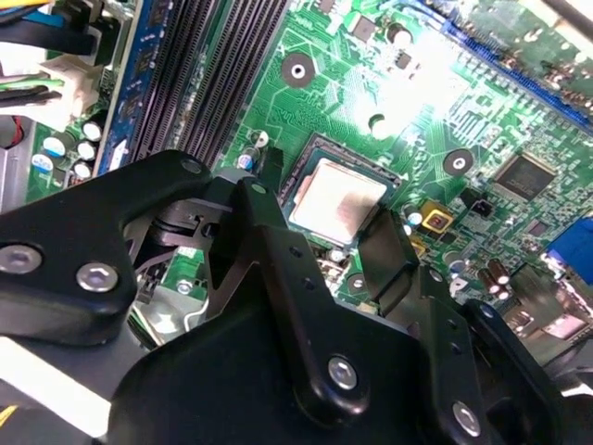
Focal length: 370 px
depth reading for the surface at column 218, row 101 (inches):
5.3
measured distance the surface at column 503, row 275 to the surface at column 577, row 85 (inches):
4.2
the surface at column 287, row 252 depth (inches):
3.4
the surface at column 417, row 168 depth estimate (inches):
6.0
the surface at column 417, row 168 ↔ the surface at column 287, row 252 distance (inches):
3.5
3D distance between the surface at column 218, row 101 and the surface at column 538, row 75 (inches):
3.9
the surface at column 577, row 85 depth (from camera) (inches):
3.4
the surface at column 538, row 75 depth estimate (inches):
3.6
